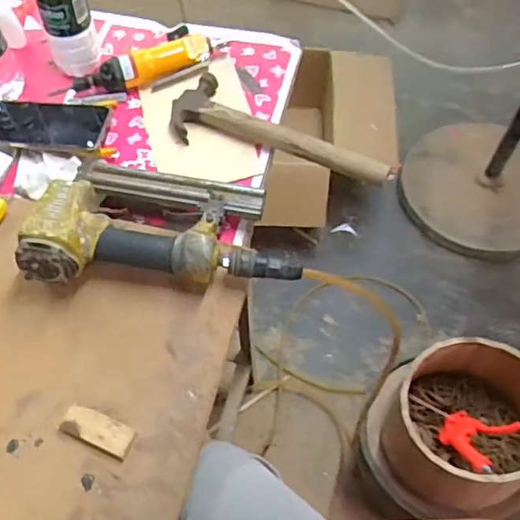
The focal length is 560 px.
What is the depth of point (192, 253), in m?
0.558
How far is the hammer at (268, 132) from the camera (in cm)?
67.3
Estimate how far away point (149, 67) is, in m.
0.689
